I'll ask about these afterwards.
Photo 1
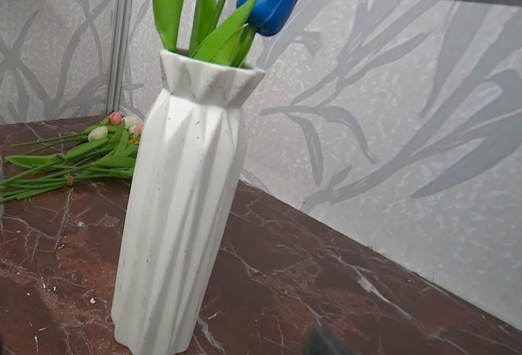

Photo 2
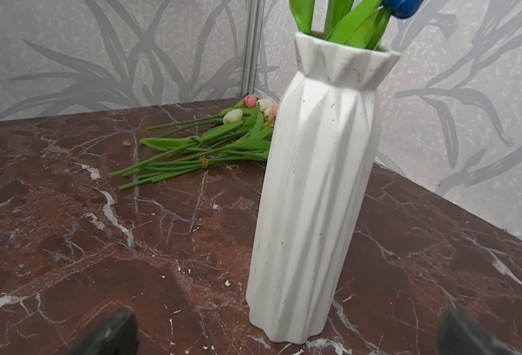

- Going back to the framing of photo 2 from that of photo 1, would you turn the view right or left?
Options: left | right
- left
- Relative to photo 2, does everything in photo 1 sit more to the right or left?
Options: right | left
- left
